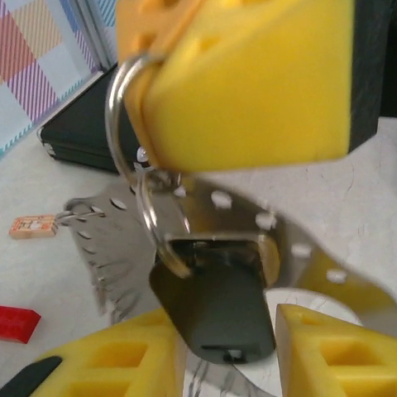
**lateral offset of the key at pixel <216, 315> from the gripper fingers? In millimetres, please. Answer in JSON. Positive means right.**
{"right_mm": -3}

